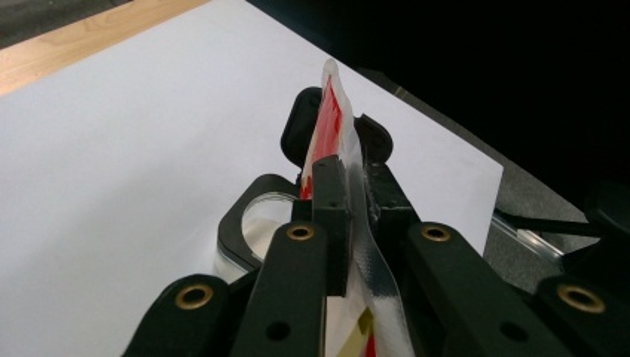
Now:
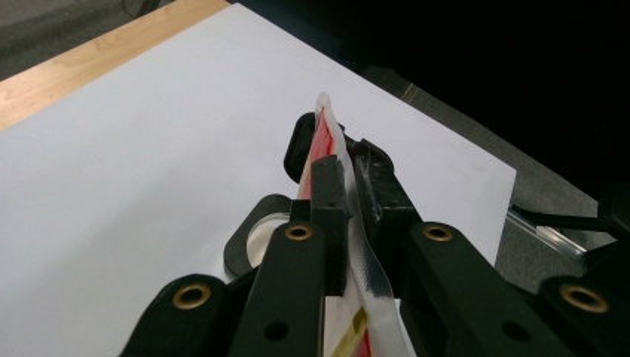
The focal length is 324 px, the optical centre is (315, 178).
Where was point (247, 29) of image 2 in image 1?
[242, 18]
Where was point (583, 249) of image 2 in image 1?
[560, 252]
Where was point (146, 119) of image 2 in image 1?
[137, 101]
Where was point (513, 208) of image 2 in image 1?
[495, 211]
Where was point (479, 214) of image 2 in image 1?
[468, 207]
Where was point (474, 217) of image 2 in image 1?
[464, 210]
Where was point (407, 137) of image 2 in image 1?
[399, 131]
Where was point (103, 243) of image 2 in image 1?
[89, 223]
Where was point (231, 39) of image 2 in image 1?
[225, 27]
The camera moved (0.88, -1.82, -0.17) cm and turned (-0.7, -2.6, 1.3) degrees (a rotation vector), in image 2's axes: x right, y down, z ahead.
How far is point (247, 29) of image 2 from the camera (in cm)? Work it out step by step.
Match in image 1: (242, 18)
Lens distortion: small
Without the rotation = (242, 18) rotated by (0.7, 2.6, -1.3) degrees = (253, 16)
Disparity in y = 16 − 29 = -13 px
Pixels from centre = 16 − 178 = -162 px
Depth = (focal length × move down − pixels from centre × move ahead) ÷ disparity = (324 × (-1.82) − (-162) × (-0.17)) ÷ (-13) = (-589.68 − 27.54) ÷ (-13) = -617.22 ÷ (-13) = 47.5 cm
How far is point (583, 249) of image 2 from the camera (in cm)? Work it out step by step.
Match in image 1: (560, 252)
Lens distortion: small
Without the rotation = (560, 252) rotated by (0.7, 2.6, -1.3) degrees = (585, 245)
Disparity in y = 245 − 249 = -4 px, too small to triangulate
Depth ≈ 130.9 cm
